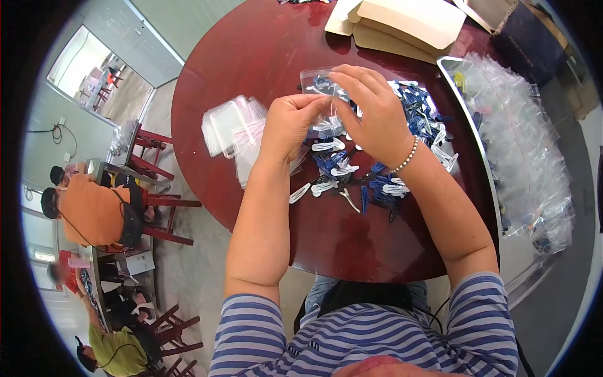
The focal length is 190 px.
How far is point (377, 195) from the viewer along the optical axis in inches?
12.29

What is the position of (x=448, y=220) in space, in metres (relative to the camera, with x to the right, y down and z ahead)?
(0.174, 0.042, 0.212)

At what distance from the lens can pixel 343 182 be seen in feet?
1.054

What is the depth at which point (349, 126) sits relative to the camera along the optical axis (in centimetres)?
22.7

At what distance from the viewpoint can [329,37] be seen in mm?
419

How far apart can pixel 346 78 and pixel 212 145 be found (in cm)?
31.2

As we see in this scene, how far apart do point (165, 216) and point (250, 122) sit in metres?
1.761

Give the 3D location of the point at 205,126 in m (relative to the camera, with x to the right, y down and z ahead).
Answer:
(-0.258, -0.144, 0.374)

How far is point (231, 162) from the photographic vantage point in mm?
362

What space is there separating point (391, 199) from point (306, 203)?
14.4 cm

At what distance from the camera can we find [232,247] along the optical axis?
25.5 cm

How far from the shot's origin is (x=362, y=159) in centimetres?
32.5

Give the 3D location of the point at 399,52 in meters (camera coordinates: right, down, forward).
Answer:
(0.205, -0.346, 0.367)

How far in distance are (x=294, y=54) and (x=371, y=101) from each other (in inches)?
13.94

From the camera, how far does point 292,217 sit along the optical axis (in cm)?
33.2

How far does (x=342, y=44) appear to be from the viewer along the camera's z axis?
41.2cm
